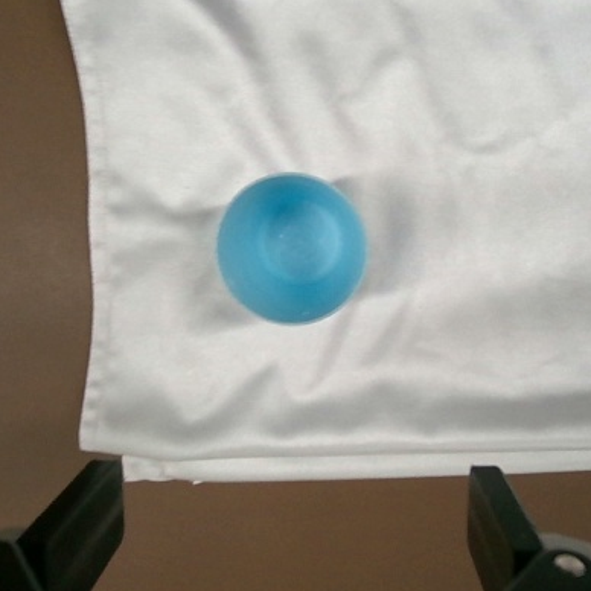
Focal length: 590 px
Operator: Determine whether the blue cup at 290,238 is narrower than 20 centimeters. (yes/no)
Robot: Yes.
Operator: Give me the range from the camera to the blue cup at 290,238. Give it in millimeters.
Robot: 351 millimeters.
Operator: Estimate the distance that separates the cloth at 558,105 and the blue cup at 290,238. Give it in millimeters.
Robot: 188 millimeters.
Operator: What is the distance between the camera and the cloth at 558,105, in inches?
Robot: 14.6 inches.
